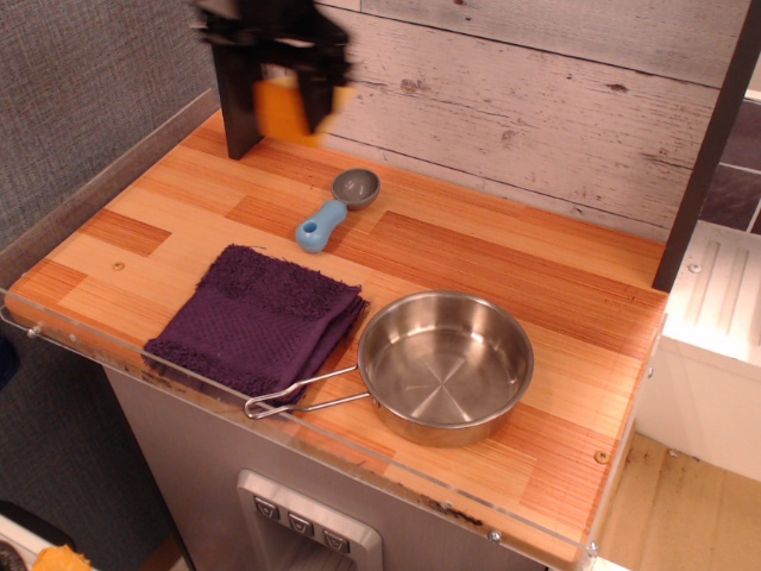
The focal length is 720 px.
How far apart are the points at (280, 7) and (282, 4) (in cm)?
0.2
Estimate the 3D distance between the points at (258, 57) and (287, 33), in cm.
3.8
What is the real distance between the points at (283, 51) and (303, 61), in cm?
1.5
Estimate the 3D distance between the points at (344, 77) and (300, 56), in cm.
3.0
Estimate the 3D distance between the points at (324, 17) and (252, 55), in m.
0.051
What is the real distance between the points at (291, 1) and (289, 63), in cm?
3.4
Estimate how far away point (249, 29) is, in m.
0.386
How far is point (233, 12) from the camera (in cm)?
39.6
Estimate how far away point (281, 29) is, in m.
0.381
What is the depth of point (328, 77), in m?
0.395
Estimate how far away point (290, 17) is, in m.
0.385
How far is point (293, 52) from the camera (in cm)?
40.0
